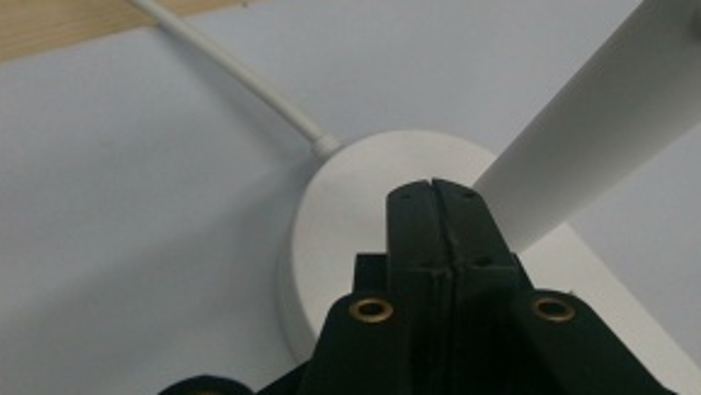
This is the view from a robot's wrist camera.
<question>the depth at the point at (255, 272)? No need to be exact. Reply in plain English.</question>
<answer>It's about 178 millimetres away.</answer>
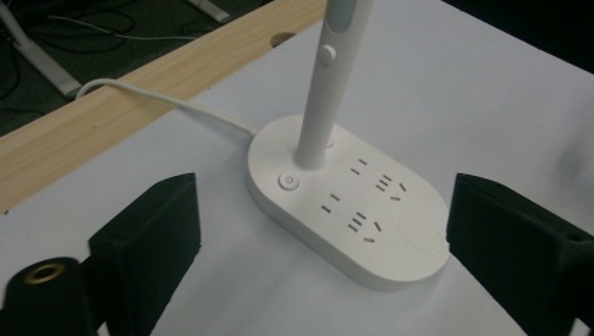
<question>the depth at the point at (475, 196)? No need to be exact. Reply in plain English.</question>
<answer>It's about 84 millimetres away.</answer>
